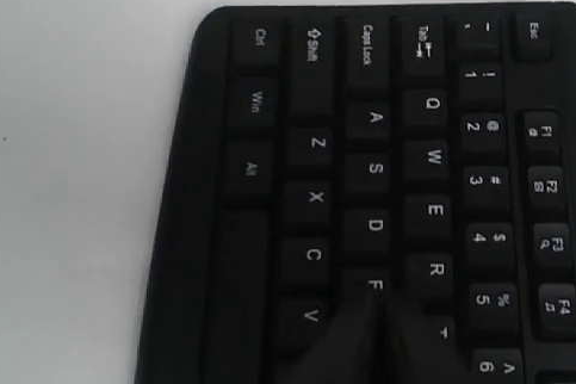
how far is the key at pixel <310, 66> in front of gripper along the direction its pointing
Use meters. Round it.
0.10m.
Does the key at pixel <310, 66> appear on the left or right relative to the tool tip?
Left.
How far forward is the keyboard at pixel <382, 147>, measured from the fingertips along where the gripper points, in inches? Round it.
3in.
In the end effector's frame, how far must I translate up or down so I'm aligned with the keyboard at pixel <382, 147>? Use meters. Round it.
Up 0.02m.
